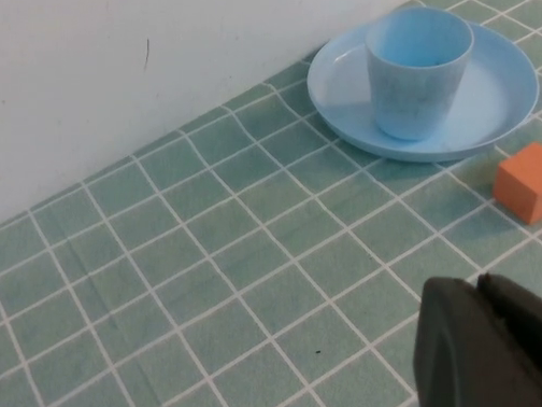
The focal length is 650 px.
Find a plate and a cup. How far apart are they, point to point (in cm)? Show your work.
Plate: pixel (495, 98), depth ≈ 57.3 cm
Cup: pixel (418, 46), depth ≈ 54.3 cm
Gap in the image plane ≈ 8.5 cm
Depth gap = 57.3 - 54.3 = 3.0 cm
Straight-line distance = √(gap in the image plane² + depth gap²) = √(8.5² + 3.0²) = 9.0 cm
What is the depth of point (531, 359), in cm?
8.9
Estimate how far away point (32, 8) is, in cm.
46.2
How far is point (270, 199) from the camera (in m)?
0.533
